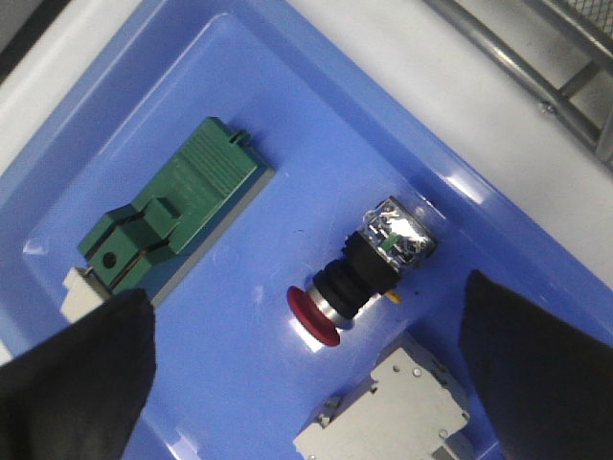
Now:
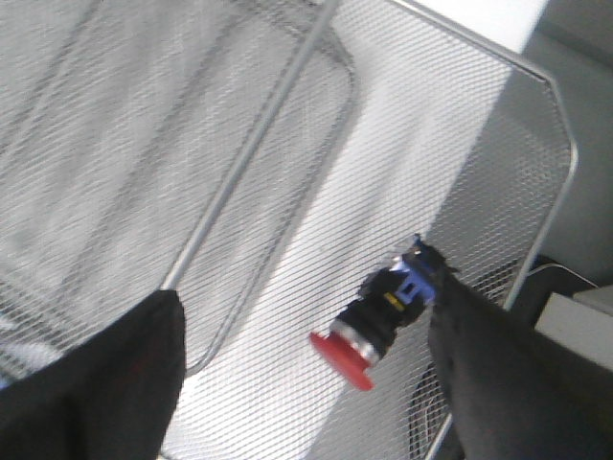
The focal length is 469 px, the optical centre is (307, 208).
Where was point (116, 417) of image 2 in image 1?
on the gripper
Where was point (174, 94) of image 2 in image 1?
out of view
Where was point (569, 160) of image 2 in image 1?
out of view
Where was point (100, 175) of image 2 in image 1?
out of view
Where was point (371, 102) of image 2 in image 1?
out of view
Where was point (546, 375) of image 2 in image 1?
on the gripper
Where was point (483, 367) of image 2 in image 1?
on the gripper
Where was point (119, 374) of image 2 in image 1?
on the gripper
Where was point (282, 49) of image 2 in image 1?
out of view
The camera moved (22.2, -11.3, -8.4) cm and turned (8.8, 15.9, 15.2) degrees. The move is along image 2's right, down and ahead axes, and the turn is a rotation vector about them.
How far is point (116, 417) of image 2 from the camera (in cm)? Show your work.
In image 1: it moves with the camera, so can't triangulate
Depth ≈ 7.7 cm
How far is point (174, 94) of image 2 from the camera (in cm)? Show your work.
In image 1: out of view, so can't triangulate
Depth ≈ 35.6 cm
